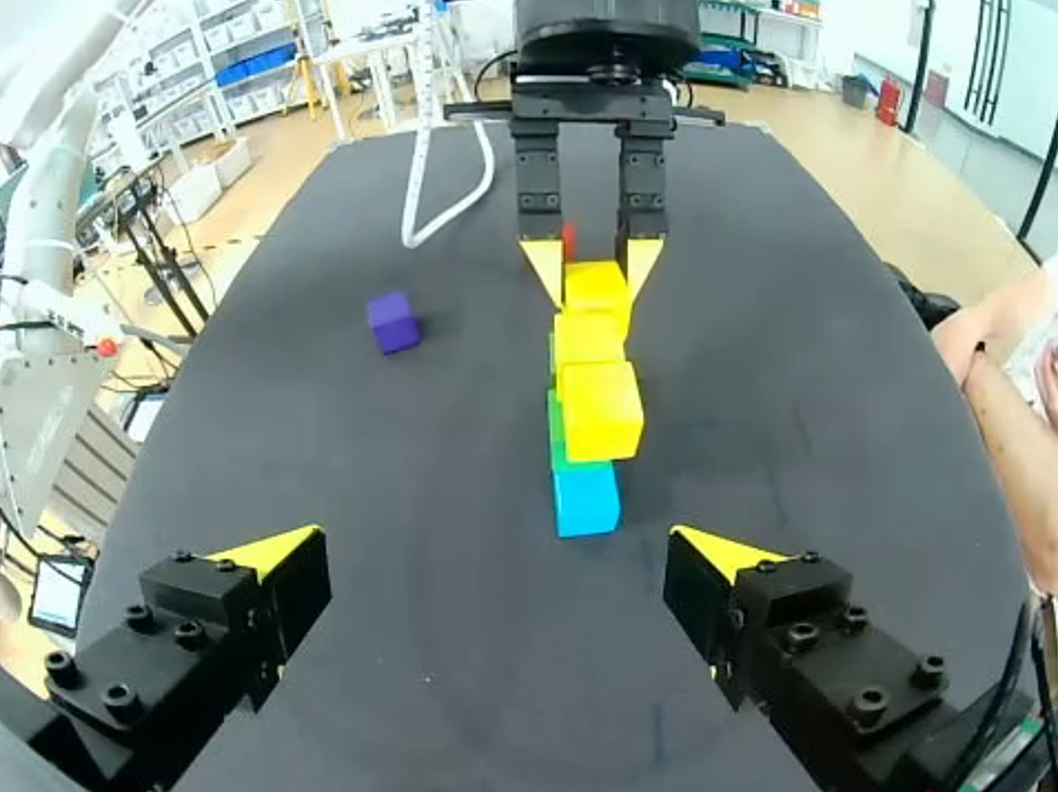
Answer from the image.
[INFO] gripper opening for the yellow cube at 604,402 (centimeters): 3.1
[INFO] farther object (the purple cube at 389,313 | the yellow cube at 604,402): purple cube
